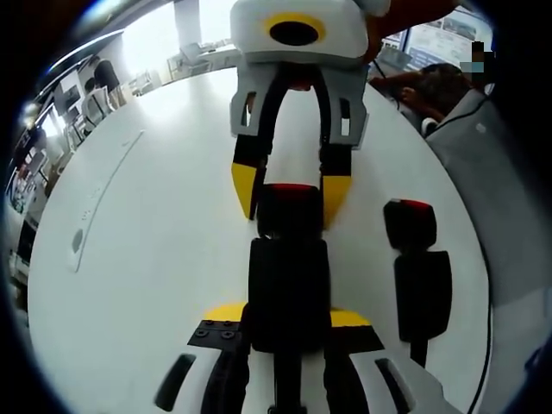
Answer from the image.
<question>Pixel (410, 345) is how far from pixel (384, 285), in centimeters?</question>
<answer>Close to 6.3cm.</answer>
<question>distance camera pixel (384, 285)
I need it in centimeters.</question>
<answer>Pixel (384, 285) sits about 12.6cm away.</answer>
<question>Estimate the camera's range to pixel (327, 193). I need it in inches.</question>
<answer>Depth: 5.1in.</answer>
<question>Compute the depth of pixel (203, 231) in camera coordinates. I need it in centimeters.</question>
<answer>14.8cm or so.</answer>
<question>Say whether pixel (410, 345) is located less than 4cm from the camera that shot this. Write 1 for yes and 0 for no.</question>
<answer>0</answer>
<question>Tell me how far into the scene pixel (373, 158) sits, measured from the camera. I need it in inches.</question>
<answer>Approximately 7.9in.</answer>
